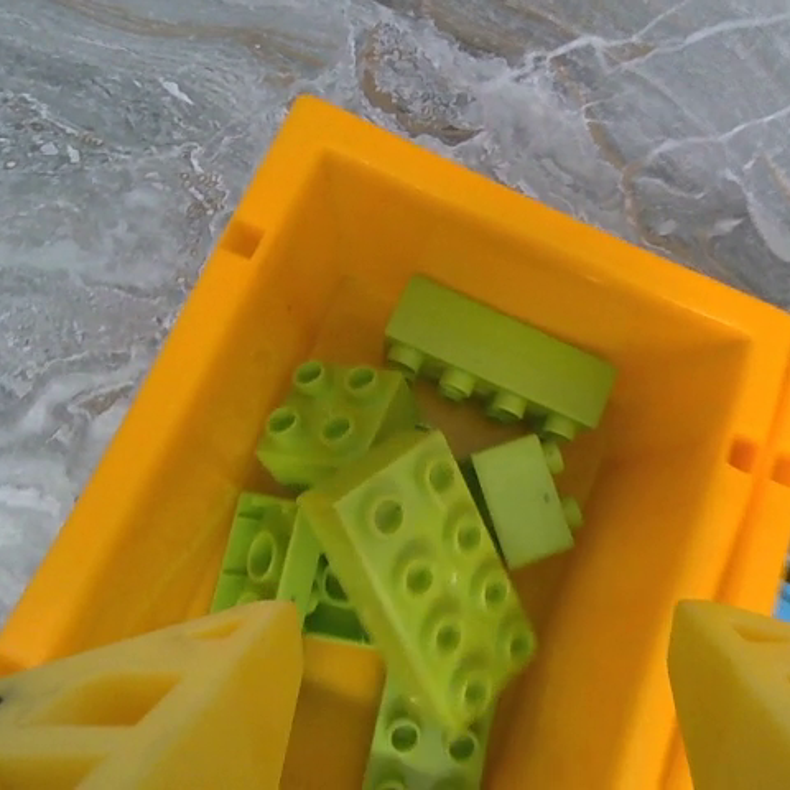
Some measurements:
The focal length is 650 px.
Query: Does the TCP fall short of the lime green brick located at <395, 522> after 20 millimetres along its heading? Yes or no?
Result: yes
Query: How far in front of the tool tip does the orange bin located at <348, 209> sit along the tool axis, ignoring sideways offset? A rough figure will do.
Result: 9 centimetres
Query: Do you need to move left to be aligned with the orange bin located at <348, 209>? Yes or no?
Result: yes
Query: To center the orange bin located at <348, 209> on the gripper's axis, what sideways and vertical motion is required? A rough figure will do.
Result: left by 3 centimetres and up by 5 centimetres
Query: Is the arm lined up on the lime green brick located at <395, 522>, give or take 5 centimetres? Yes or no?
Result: yes
